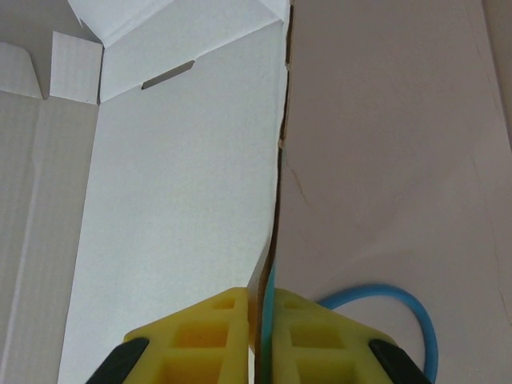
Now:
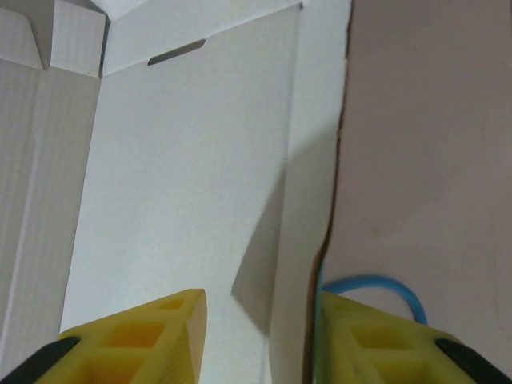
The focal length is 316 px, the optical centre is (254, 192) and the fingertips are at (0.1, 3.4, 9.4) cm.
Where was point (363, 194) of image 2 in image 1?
[354, 201]
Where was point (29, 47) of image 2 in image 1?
[29, 79]
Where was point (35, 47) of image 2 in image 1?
[35, 78]
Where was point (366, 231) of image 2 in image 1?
[360, 239]
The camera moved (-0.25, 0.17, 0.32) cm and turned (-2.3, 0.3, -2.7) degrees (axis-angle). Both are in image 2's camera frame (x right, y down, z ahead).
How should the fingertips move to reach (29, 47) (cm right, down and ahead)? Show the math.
Match in image 1: (29, 79)
Lens distortion: small
Without the rotation = (29, 79) rotated by (2.3, -0.3, 2.7) degrees = (29, 53)
Disparity in y = 53 − 47 = 6 px, too small to triangulate
Estimated depth ≈ 16.5 cm
Right of the camera ≈ -11.9 cm
Down from the camera ≈ -7.7 cm
From the fingertips = (right, down, depth) − fingertips = (-11.9, -7.7, 16.5) − (0.1, 3.4, 9.4) = (-12.0, -11.1, 7.1) cm
Between the fingers? no
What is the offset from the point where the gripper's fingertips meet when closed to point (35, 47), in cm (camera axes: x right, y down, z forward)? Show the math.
Match in image 1: (35, 78)
Lens distortion: small
Without the rotation = (35, 78) rotated by (2.3, -0.3, 2.7) degrees = (35, 52)
Disparity in y = 52 − 47 = 5 px, too small to triangulate
Estimated depth ≈ 16.6 cm
Right of the camera ≈ -11.7 cm
Down from the camera ≈ -7.7 cm
From the fingertips = (right, down, depth) − fingertips = (-11.7, -7.7, 16.6) − (0.1, 3.4, 9.4) = (-11.8, -11.1, 7.2) cm
Between the fingers? no
